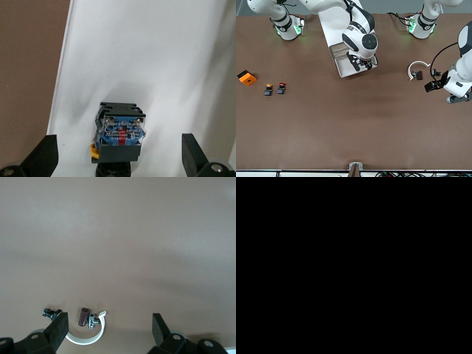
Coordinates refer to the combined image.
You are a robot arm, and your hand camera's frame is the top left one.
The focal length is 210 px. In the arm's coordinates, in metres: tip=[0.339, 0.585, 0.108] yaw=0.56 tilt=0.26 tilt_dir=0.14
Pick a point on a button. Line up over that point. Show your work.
Button: pixel (118, 147)
Going straight down, the gripper lands at: (118, 133)
Gap right in the image ≈ 0.000 m
Gap up in the image ≈ -0.012 m
Image right, in the arm's axes = (cos(yaw), sin(yaw)) = (cos(0.56), sin(0.56)) = (0.847, 0.531)
Image up, in the arm's axes = (-sin(yaw), cos(yaw)) = (-0.531, 0.847)
Move = gap right × image right + gap up × image up = 0.000 × (0.847, 0.531) + (-0.012) × (-0.531, 0.847) = (0.006, -0.010) m
New position = tip + move = (0.339, 0.585) + (0.006, -0.010) = (0.345, 0.575) m
Length of the move = √(0.006² + (-0.010)²) = 0.012 m
Lined up before moving (within 0.02 m)? 0.012 < 0.02, so yes
